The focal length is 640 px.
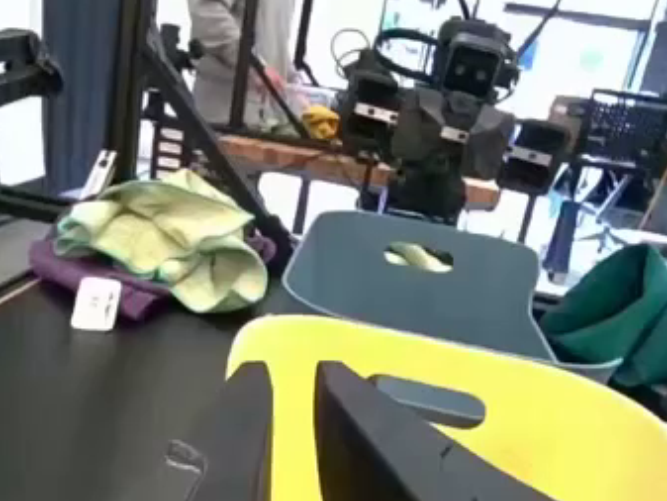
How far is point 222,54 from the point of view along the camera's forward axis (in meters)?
1.73

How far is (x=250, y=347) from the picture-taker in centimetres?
28.9

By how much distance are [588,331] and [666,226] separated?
9.553 feet

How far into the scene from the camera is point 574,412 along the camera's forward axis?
0.990 ft

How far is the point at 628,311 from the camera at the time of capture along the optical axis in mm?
589

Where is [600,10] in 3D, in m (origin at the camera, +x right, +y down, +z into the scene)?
(1.147, -1.038, 3.043)

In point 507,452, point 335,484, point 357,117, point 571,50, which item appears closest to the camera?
point 335,484

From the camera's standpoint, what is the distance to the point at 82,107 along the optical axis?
2830 millimetres

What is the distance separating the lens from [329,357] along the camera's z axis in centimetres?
31.4

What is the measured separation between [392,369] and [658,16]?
3196 millimetres

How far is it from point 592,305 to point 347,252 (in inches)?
10.23

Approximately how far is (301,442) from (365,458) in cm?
25.2

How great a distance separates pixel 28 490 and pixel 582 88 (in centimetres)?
321.3

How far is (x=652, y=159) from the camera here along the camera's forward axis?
2878 mm

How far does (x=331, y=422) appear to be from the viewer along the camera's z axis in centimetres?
9.3

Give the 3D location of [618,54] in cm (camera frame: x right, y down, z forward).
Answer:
(124.4, -86.1, 309.1)

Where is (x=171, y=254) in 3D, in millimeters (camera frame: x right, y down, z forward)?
(-158, 4, 612)

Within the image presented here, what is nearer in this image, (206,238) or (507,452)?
(507,452)

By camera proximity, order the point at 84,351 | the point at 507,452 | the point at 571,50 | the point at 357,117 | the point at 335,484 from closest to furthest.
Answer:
1. the point at 335,484
2. the point at 507,452
3. the point at 84,351
4. the point at 357,117
5. the point at 571,50

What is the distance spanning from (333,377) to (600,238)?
3305 mm

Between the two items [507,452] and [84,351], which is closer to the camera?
[507,452]

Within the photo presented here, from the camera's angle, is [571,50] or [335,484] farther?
[571,50]

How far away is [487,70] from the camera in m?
0.56
